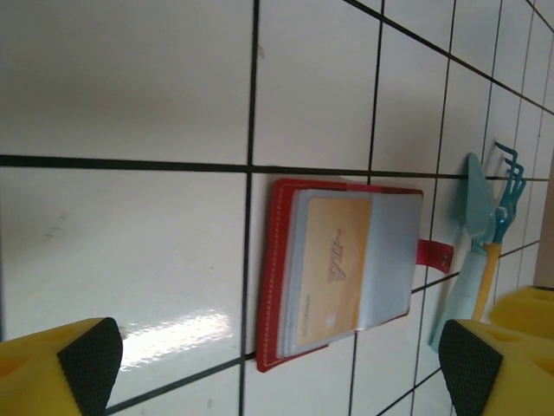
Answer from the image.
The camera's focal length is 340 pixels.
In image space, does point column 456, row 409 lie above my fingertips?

no

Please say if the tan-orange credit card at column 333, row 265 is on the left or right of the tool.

right

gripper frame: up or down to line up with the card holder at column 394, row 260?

down

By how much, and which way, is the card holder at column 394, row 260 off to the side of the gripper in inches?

right: 3.3

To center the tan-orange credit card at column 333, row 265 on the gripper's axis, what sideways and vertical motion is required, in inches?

right: 1.3, down: 1.9

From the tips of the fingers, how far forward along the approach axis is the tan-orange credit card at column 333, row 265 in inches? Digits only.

3.9

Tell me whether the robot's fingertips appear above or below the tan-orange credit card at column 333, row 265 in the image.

below

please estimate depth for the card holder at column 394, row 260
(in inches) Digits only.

9.7

